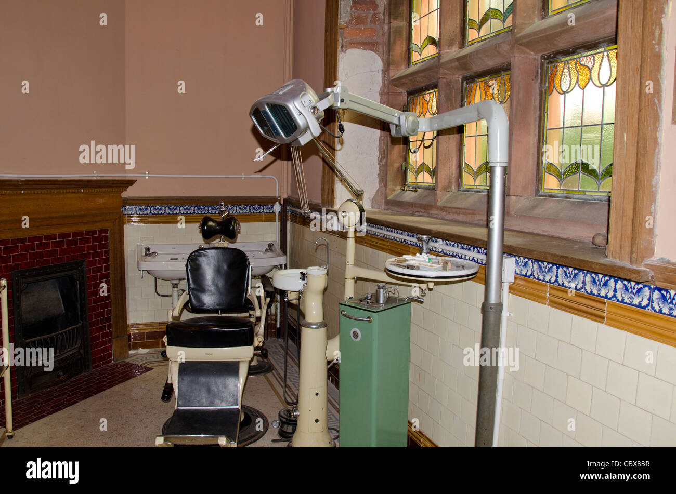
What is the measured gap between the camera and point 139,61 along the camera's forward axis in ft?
15.3

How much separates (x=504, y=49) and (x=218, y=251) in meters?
2.39

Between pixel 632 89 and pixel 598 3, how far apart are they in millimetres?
764

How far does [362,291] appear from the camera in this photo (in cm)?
364

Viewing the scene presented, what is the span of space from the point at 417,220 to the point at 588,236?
1.11 meters

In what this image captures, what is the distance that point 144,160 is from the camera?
479 cm

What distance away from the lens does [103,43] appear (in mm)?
4410

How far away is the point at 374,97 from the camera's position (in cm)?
393

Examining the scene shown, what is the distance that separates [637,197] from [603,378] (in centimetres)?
60

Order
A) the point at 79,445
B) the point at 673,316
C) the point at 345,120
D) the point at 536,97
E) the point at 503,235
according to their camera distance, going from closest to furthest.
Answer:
the point at 673,316 < the point at 503,235 < the point at 536,97 < the point at 79,445 < the point at 345,120

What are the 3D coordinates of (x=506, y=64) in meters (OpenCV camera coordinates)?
(0.88, -0.95, 2.85)

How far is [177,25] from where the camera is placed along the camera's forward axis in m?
4.76

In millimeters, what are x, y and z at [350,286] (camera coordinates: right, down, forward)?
(66, 214, 2959)

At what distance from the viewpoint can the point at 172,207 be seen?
490cm

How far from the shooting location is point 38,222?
3961 mm

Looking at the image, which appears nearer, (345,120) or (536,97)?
(536,97)

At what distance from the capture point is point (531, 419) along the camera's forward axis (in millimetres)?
2141

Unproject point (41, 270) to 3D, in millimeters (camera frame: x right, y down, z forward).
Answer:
(-2189, 177, 4031)

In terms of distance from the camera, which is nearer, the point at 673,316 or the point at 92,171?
the point at 673,316

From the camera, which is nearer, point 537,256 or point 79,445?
point 537,256

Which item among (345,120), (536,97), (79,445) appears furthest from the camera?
(345,120)

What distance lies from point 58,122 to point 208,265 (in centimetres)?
159

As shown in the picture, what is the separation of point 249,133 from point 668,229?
13.3ft
